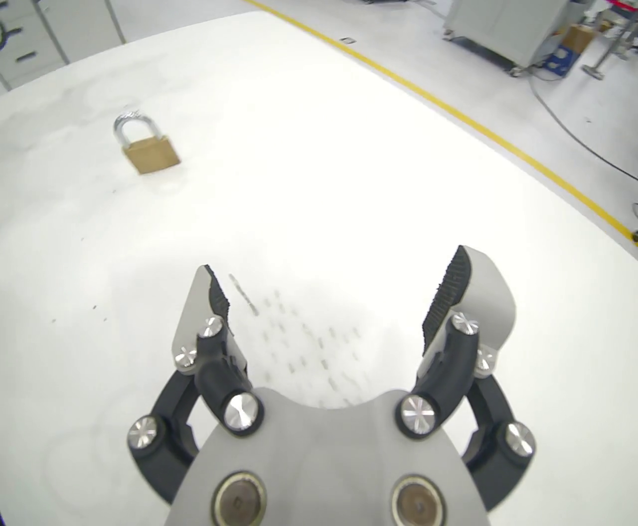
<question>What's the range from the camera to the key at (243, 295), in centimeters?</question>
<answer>19.1</answer>
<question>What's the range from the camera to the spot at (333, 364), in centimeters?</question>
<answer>17.0</answer>
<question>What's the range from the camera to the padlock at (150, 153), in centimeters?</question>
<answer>23.8</answer>
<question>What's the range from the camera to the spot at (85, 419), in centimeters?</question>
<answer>14.3</answer>
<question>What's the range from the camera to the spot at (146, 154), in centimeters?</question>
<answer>23.7</answer>
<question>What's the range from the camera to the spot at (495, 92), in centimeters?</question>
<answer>187.8</answer>
